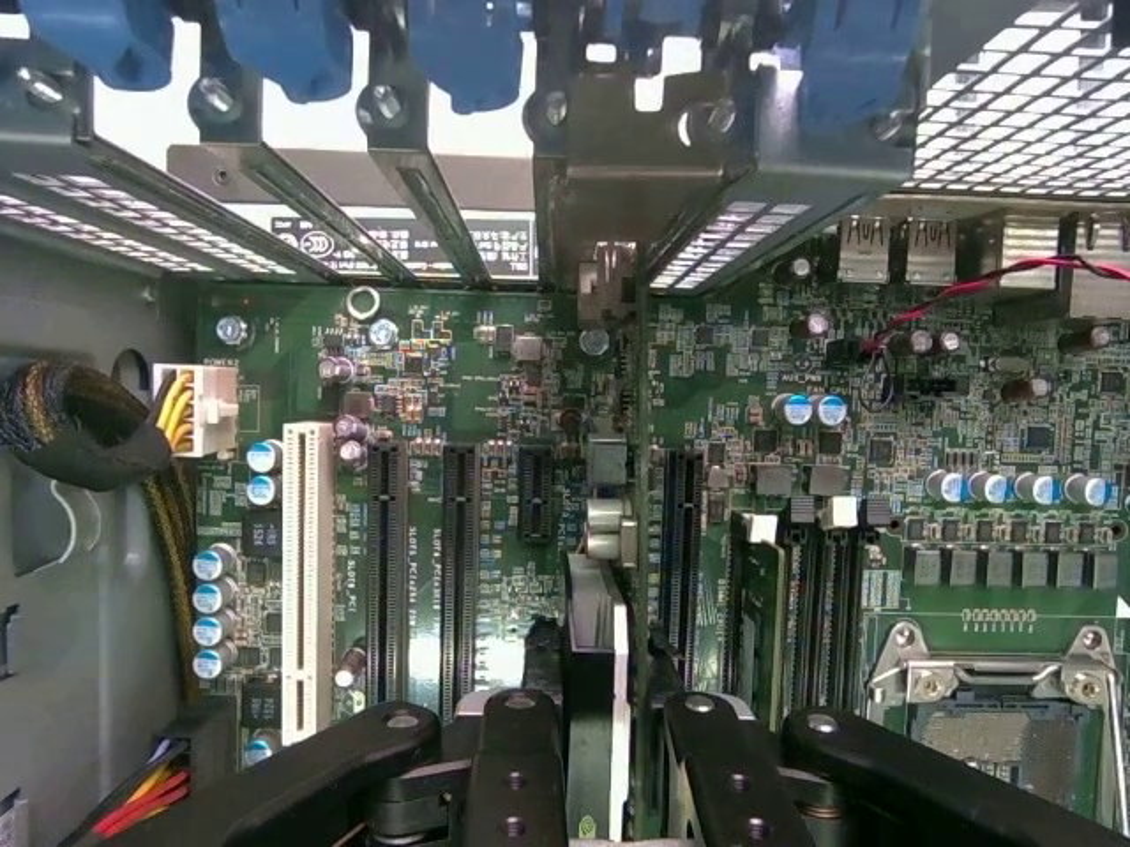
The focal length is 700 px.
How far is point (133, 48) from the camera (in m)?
0.074
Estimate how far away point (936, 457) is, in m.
0.198
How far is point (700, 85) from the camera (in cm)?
8.4
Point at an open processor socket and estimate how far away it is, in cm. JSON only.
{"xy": [1000, 704], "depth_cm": 20.0}
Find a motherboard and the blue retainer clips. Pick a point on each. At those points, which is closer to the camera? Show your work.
Motherboard: at (459, 373), depth ≈ 19.4 cm
Blue retainer clips: at (281, 43), depth ≈ 7.2 cm
Comparison: 7.2 < 19.4
Closer: blue retainer clips
